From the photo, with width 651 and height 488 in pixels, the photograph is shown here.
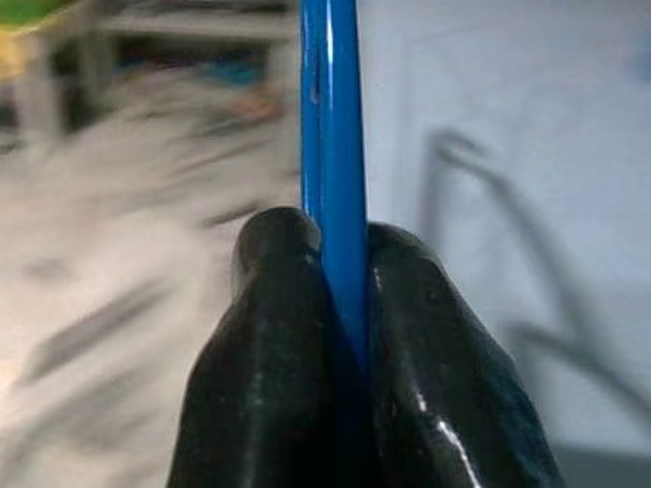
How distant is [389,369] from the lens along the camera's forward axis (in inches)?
2.56

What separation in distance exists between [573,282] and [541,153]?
127 mm

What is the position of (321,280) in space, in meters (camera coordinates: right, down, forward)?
(-0.001, 0.005, 0.075)

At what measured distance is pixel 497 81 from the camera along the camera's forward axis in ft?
1.514

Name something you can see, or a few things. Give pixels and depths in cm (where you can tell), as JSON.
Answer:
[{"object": "pale table", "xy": [546, 152], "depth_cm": 35.8}, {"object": "hanger", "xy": [330, 81]}]

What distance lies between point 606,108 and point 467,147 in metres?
0.148

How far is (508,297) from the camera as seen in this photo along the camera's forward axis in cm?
24.4

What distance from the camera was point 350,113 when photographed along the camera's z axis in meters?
0.087

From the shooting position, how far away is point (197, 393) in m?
0.063

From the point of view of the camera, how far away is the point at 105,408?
102.1 cm

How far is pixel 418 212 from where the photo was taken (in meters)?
0.290

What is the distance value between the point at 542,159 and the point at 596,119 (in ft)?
0.304

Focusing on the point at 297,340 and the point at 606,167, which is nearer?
the point at 297,340

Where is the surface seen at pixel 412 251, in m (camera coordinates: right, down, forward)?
(0.012, 0.001, 0.081)

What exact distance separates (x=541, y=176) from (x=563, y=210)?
3.5 cm

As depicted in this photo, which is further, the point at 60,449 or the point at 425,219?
the point at 60,449

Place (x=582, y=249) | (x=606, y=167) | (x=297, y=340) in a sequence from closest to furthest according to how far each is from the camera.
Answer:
(x=297, y=340) < (x=582, y=249) < (x=606, y=167)

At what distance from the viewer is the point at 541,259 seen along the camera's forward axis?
0.268 m
